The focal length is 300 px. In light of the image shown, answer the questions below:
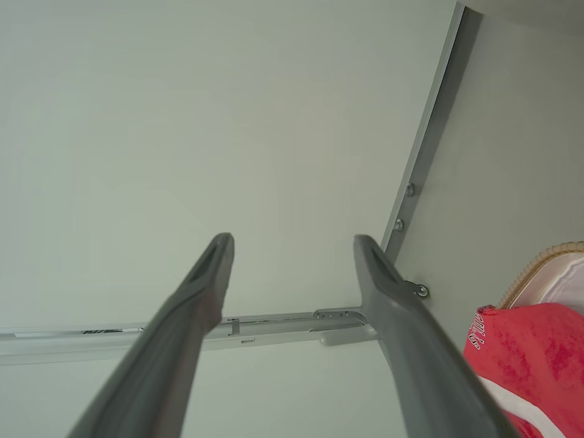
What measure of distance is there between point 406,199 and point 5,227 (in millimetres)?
975

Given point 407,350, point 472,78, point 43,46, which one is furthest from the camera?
point 472,78

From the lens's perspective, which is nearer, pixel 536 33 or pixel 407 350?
pixel 407 350

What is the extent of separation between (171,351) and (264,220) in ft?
2.16

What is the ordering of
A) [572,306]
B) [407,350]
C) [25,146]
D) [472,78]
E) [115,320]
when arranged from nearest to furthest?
1. [407,350]
2. [572,306]
3. [25,146]
4. [472,78]
5. [115,320]

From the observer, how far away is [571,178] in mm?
430

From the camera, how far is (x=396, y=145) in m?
0.68

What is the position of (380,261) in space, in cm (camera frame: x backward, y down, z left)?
(-9.4, 1.3, -2.7)

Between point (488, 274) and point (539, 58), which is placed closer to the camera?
point (539, 58)

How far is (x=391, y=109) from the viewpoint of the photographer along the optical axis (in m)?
0.63

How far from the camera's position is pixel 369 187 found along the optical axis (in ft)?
2.37

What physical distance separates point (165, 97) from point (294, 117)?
0.817 ft

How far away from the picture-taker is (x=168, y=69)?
1.696ft

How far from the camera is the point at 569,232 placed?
0.43 metres

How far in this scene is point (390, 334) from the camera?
78mm

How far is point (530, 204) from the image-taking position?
1.618 ft

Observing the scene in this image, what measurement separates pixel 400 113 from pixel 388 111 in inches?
1.15

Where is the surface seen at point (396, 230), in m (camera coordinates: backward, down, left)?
(-0.877, 0.033, -0.305)

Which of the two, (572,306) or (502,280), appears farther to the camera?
(502,280)

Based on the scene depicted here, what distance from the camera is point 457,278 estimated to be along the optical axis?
0.66m

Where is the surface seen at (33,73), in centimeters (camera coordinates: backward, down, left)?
(-47.8, -24.9, 44.2)

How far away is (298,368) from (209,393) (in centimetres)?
21.9

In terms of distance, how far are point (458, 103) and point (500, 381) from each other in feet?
1.78
